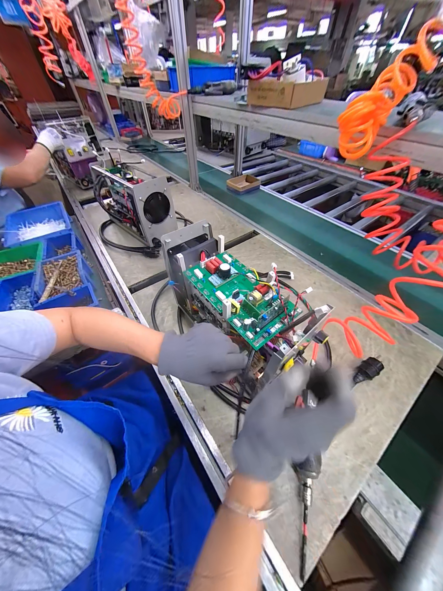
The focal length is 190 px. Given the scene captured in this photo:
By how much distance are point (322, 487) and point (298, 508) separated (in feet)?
0.187

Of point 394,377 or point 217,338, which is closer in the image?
point 217,338

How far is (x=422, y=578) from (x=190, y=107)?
154.3 centimetres

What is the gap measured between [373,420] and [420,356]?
0.243 meters

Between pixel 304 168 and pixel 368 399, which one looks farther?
pixel 304 168

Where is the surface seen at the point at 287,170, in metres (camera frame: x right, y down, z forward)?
(0.523, -0.996, 1.491)

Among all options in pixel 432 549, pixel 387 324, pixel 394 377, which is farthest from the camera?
pixel 387 324

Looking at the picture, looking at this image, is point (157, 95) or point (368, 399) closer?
point (368, 399)

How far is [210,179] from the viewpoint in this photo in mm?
1315

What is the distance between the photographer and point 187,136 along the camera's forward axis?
1.063 m

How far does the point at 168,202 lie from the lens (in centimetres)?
73.9

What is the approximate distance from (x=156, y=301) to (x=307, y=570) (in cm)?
61.5

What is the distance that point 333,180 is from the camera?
53.49 inches

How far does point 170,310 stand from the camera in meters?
0.589

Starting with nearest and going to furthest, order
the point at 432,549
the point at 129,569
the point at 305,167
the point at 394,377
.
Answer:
the point at 129,569 → the point at 432,549 → the point at 394,377 → the point at 305,167

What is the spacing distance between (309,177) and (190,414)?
1.744m

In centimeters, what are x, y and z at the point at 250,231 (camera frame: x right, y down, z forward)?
(13.6, -30.0, 87.4)

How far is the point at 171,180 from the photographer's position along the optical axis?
1289mm

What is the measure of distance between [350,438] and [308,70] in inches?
40.23

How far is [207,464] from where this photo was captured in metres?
0.362

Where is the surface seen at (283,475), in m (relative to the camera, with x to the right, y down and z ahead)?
(0.115, 0.335, 0.348)

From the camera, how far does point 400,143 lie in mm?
423

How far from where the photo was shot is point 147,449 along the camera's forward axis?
14.96 inches
